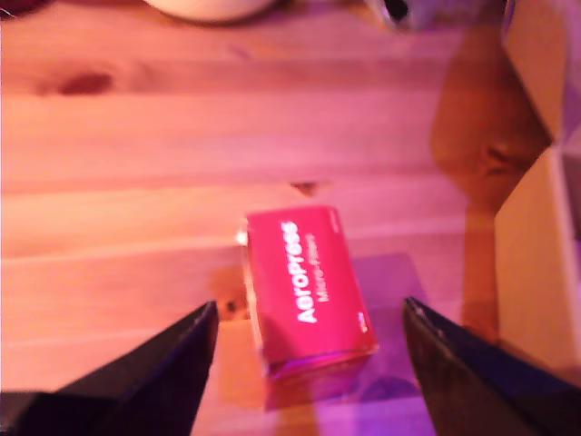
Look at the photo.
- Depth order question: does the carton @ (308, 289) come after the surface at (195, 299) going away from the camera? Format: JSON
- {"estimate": false}
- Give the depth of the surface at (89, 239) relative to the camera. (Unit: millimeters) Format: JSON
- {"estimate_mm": 240}
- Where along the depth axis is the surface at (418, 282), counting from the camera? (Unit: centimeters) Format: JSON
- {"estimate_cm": 23.8}
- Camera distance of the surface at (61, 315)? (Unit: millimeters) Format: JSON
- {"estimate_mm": 214}
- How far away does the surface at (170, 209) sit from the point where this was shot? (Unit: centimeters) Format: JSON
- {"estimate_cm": 25.6}
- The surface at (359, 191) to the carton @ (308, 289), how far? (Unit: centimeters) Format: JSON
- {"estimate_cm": 13.4}
